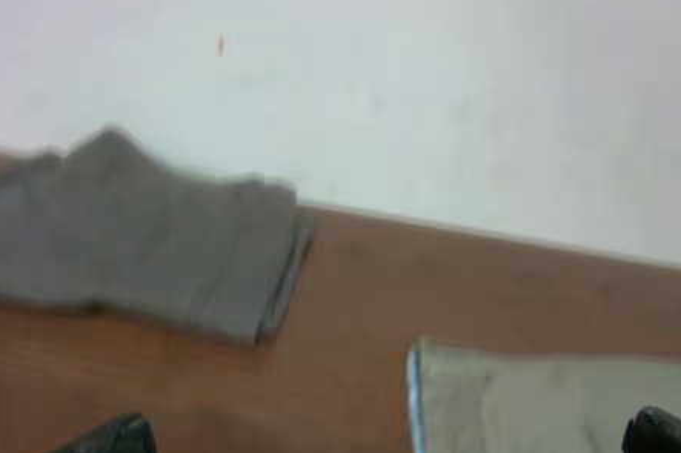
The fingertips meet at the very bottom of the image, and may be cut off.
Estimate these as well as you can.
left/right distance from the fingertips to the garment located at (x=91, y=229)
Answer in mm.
Left 260mm
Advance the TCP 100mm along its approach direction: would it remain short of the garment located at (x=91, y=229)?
Yes
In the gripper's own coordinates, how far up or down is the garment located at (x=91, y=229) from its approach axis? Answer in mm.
Down 93mm
